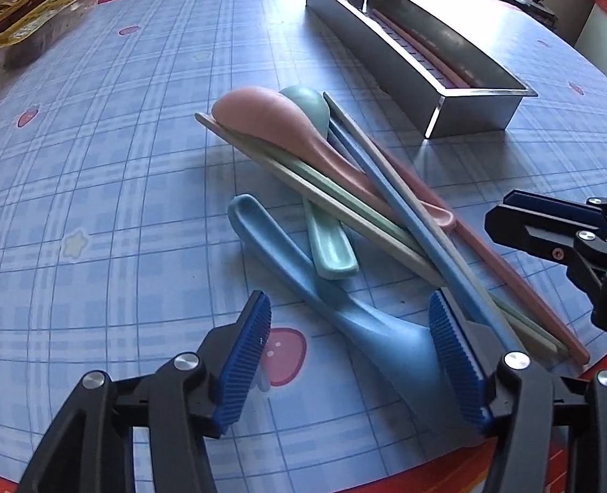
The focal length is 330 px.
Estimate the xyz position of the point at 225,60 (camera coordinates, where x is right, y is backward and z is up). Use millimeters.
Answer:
(-70, -240, 151)

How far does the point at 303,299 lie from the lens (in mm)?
139

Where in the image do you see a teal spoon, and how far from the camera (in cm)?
(309, 99), 18.4 cm

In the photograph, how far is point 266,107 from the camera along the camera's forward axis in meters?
0.160

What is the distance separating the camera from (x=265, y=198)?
0.546ft

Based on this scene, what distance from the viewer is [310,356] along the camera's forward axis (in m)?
0.127

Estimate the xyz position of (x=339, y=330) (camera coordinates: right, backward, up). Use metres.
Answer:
(0.014, -0.133, -0.034)

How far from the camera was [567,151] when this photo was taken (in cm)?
20.8

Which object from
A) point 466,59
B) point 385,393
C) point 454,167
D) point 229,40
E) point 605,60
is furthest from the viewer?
point 605,60

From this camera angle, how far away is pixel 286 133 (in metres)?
0.160

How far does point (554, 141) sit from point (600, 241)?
185 millimetres

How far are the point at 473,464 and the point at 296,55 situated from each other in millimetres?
299

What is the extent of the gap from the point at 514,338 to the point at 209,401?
0.112m

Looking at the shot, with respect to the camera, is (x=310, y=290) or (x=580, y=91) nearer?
(x=310, y=290)

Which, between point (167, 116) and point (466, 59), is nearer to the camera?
point (167, 116)

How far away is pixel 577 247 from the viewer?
3.67 inches

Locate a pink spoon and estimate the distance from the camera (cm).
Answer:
(268, 118), 15.9 cm

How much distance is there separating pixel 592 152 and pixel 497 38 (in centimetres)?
23.3

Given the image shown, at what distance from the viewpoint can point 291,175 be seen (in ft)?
0.508

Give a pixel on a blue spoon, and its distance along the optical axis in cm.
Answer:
[295,269], 13.9 cm
